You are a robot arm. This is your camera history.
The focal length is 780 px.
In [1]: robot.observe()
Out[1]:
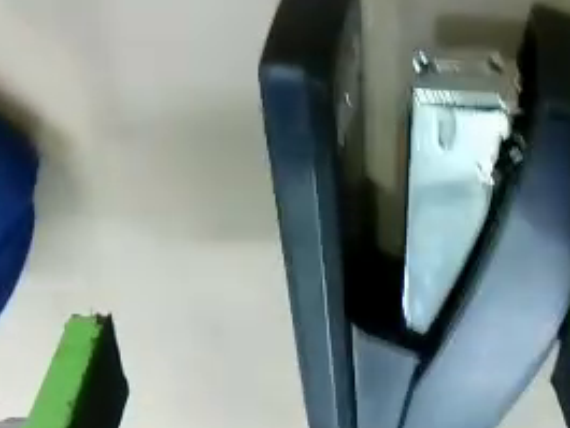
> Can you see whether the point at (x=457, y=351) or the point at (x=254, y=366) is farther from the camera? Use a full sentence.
Of the pair the point at (x=457, y=351) and the point at (x=254, y=366), the one farther out is the point at (x=254, y=366).
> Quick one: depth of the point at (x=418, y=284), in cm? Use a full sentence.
The z-distance from the camera to the point at (x=418, y=284) is 13.6 centimeters.
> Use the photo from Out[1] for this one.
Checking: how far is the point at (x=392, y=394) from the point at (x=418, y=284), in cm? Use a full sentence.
Measured in 3D, the distance from the point at (x=392, y=394) to the point at (x=418, y=284) is 3.3 centimeters.
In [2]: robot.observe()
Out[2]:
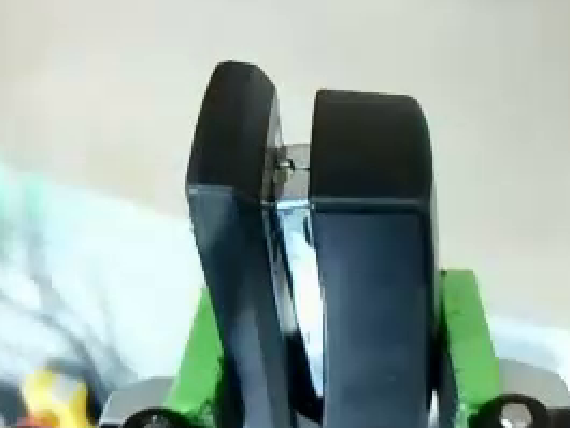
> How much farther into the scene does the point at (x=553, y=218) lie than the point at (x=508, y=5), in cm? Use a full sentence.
Subtracting the depth of the point at (x=508, y=5) from that of the point at (x=553, y=218) gives 4.1 centimeters.
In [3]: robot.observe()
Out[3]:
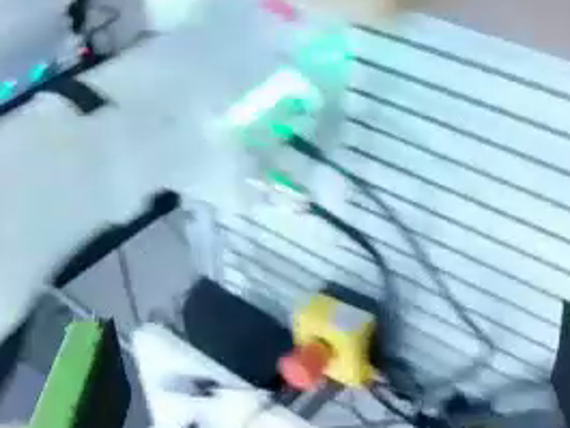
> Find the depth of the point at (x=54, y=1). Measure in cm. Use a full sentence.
From the viewpoint of this photo, the point at (x=54, y=1) is 211.8 centimeters away.
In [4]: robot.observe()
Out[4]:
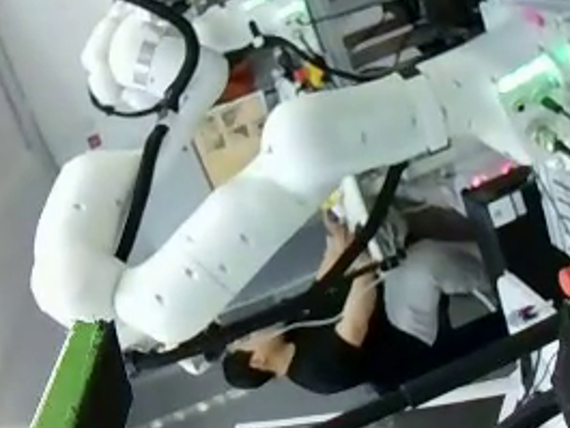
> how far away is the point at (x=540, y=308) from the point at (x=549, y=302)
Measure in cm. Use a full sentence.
Measured in 3D, the distance from the point at (x=549, y=302) to the point at (x=540, y=308) is 2.7 centimeters.
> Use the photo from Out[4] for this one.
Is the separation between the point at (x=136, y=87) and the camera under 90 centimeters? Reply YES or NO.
NO
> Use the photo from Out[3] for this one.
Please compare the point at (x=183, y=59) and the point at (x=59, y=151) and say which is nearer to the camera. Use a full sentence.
In the depth comparison of the point at (x=183, y=59) and the point at (x=59, y=151), the closer one is the point at (x=59, y=151).
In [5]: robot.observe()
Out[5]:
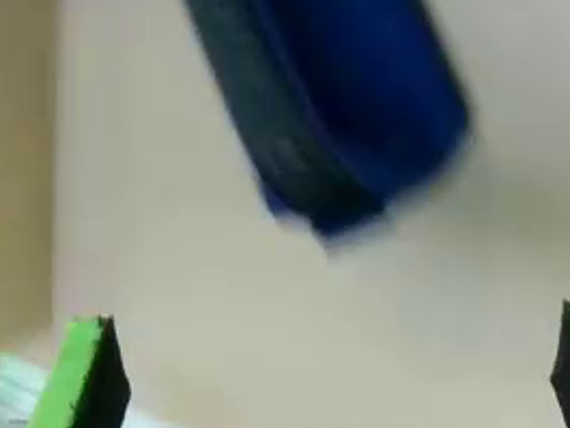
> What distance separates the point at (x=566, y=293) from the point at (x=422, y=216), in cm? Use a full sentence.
The distance of the point at (x=566, y=293) from the point at (x=422, y=216) is about 7.3 centimeters.
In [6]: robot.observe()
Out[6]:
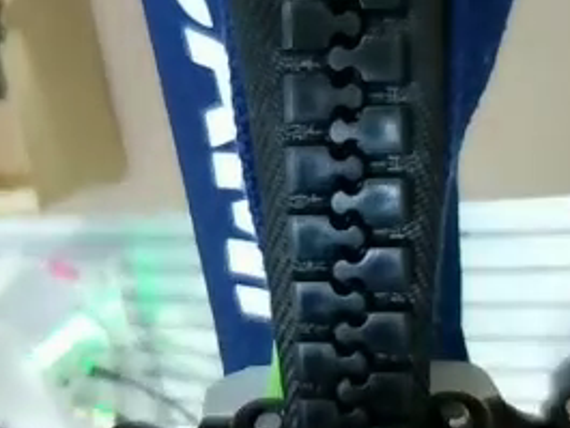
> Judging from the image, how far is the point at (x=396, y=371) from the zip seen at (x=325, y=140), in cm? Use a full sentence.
Between the point at (x=396, y=371) and the zip seen at (x=325, y=140), the distance is 2.8 centimeters.
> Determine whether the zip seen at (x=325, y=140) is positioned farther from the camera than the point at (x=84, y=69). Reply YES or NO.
NO
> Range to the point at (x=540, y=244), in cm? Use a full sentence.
The camera is separated from the point at (x=540, y=244) by 56.7 centimeters.
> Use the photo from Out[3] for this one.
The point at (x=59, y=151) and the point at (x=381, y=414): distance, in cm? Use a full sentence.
The point at (x=59, y=151) and the point at (x=381, y=414) sit about 44.8 centimeters from each other.
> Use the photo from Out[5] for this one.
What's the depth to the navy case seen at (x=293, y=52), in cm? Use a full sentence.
Measured from the camera, the navy case seen at (x=293, y=52) is 27.5 centimeters away.
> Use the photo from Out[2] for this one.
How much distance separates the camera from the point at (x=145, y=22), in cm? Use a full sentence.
The estimated depth of the point at (x=145, y=22) from the camera is 31.5 centimeters.
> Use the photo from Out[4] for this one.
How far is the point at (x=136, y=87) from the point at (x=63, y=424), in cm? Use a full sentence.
Measured in 3D, the distance from the point at (x=136, y=87) to the point at (x=63, y=424) is 106.1 centimeters.
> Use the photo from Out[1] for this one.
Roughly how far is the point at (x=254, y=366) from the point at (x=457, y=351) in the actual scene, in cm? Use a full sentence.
The distance separating the point at (x=254, y=366) and the point at (x=457, y=351) is roughly 8.3 centimeters.
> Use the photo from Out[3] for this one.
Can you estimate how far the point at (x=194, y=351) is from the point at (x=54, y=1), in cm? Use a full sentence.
The actual distance between the point at (x=54, y=1) and the point at (x=194, y=351) is close to 156.1 centimeters.
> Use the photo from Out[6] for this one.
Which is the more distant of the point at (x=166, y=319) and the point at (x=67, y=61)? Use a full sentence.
Between the point at (x=166, y=319) and the point at (x=67, y=61), the one lying at greater depth is the point at (x=166, y=319).
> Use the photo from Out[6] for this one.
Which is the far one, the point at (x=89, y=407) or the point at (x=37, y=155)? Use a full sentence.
Comparing how far the point at (x=89, y=407) and the point at (x=37, y=155) are from the camera, the farther is the point at (x=89, y=407).
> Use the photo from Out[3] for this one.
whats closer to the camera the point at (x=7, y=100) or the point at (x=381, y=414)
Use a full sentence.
Between the point at (x=7, y=100) and the point at (x=381, y=414), the one closer to the camera is the point at (x=381, y=414).
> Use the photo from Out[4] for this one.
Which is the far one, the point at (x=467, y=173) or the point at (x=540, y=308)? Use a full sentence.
Between the point at (x=467, y=173) and the point at (x=540, y=308), the one lying at greater depth is the point at (x=467, y=173).
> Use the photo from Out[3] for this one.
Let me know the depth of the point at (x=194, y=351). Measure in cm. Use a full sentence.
From the lens, the point at (x=194, y=351) is about 87.0 centimeters away.
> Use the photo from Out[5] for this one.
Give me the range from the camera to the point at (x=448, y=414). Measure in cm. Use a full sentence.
Along the camera's viewing axis, the point at (x=448, y=414) is 37.0 centimeters out.
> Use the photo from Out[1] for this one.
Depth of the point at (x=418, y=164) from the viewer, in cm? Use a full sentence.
The point at (x=418, y=164) sits 11.8 centimeters from the camera.
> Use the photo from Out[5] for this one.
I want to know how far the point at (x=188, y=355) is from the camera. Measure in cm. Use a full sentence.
The camera sees the point at (x=188, y=355) at a depth of 41.9 centimeters.
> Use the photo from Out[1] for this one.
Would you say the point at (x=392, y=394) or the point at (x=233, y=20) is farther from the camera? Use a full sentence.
Of the point at (x=392, y=394) and the point at (x=233, y=20), the one sitting further away is the point at (x=392, y=394).
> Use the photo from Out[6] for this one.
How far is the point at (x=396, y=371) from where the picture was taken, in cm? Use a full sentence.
The point at (x=396, y=371) is at a depth of 8.7 centimeters.
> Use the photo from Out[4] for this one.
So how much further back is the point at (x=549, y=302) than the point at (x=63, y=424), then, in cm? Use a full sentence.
Behind the point at (x=63, y=424), at a greater camera distance, sits the point at (x=549, y=302), by 94.3 centimeters.
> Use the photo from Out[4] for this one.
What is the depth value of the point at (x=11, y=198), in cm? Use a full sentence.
Relative to the camera, the point at (x=11, y=198) sits at a depth of 484.6 centimeters.
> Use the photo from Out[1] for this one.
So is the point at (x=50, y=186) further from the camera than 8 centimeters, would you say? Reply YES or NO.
YES
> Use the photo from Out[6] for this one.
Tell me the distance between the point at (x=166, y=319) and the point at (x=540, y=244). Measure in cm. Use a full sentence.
The point at (x=166, y=319) and the point at (x=540, y=244) sit about 38.2 centimeters from each other.
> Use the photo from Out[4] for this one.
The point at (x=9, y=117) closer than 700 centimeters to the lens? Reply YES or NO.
YES
